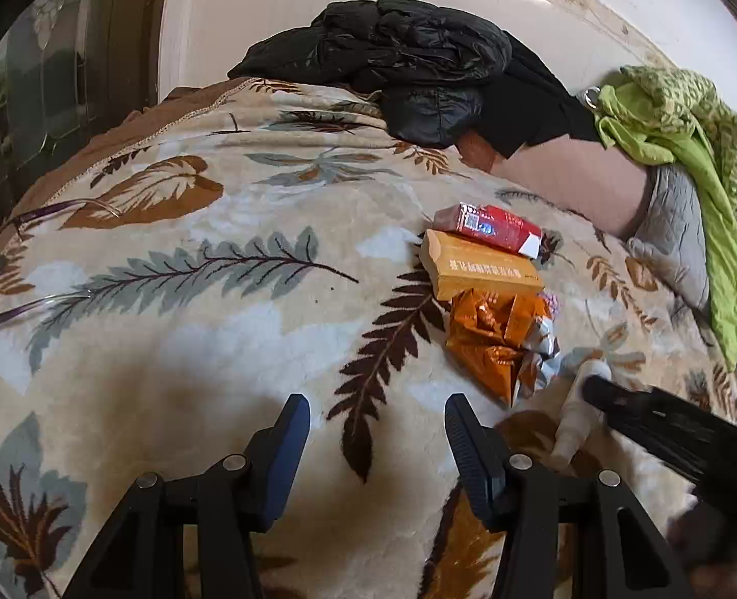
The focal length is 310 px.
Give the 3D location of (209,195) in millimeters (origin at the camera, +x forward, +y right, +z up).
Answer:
(247, -143, 95)

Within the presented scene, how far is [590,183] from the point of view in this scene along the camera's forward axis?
0.507m

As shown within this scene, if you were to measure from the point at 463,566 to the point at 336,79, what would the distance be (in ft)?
2.107

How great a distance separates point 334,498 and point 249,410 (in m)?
0.057

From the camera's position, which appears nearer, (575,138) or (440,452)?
(440,452)

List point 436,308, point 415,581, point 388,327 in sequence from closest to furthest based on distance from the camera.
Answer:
1. point 415,581
2. point 388,327
3. point 436,308

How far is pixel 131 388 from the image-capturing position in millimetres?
122

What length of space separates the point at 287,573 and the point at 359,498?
0.048 meters

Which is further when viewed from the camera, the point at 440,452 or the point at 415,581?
the point at 440,452

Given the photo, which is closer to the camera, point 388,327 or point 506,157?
point 388,327

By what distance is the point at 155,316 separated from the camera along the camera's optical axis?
0.156 meters

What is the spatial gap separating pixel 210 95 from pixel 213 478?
59.9cm

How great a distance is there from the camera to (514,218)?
277 mm

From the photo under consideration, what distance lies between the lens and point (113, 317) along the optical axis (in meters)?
0.145

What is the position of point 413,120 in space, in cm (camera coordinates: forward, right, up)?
(44.4, 7.0, 29.0)

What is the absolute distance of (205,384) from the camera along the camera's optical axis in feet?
0.449

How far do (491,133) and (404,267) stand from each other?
17.20 inches

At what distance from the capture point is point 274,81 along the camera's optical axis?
0.461 m

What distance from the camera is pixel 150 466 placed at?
0.100 metres

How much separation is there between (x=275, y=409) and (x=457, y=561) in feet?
0.376

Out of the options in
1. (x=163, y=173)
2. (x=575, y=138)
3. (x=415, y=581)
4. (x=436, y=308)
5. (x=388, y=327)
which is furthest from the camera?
(x=575, y=138)

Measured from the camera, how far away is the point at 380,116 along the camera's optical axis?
46.5cm

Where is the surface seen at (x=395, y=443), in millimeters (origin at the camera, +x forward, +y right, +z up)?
(143, 13, -71)
